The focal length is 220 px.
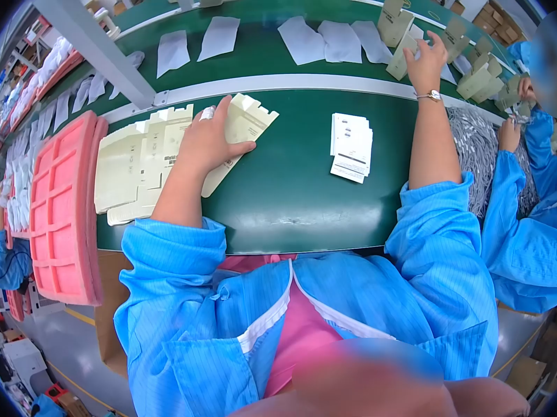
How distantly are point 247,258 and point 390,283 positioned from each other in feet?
1.05

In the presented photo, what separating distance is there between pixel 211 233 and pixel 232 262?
22.6 cm

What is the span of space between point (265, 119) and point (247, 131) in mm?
39

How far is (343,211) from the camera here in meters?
0.34

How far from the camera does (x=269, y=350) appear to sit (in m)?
0.17

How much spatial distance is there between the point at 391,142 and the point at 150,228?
16.49 inches

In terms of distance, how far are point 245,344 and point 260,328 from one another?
0.02 m

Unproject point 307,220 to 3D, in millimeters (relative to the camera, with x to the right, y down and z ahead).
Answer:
(46, 20, 337)

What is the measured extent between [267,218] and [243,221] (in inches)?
1.60

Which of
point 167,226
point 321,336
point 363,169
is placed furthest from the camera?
point 363,169

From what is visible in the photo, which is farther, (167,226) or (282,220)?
(282,220)

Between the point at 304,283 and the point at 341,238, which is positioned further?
the point at 341,238

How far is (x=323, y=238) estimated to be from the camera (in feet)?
1.11

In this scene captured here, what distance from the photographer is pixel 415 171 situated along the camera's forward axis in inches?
11.81

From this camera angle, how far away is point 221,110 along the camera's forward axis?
30.8 centimetres

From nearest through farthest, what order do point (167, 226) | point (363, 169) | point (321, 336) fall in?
point (321, 336), point (167, 226), point (363, 169)

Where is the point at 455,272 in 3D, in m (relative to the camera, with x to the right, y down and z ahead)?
(0.188, 0.068, 0.164)

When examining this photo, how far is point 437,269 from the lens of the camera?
6.99 inches

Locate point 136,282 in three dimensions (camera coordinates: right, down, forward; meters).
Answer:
(-0.205, 0.107, 0.247)

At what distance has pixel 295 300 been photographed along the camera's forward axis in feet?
0.85

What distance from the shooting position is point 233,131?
356 mm

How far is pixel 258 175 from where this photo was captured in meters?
0.34
